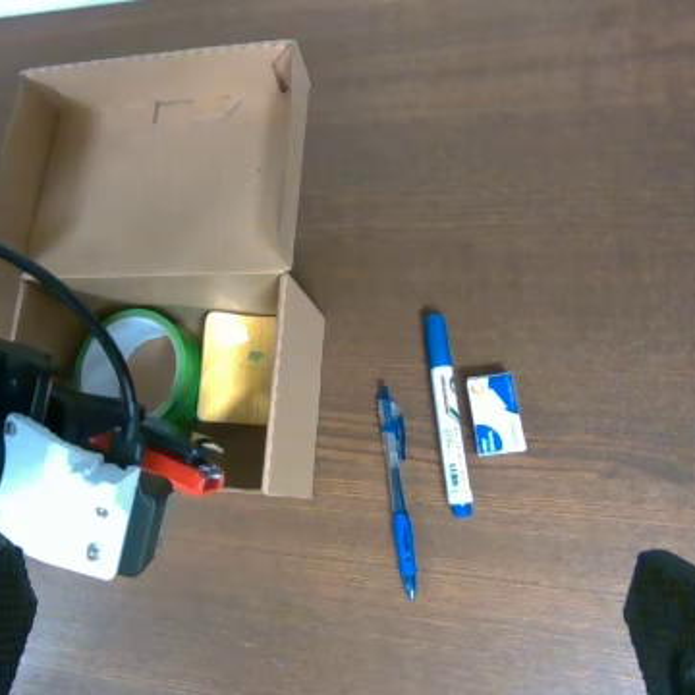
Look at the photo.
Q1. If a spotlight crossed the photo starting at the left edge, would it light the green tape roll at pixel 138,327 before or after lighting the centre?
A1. before

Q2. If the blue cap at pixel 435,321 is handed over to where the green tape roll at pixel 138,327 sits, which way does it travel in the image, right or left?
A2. left

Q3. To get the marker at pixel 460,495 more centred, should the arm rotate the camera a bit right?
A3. yes

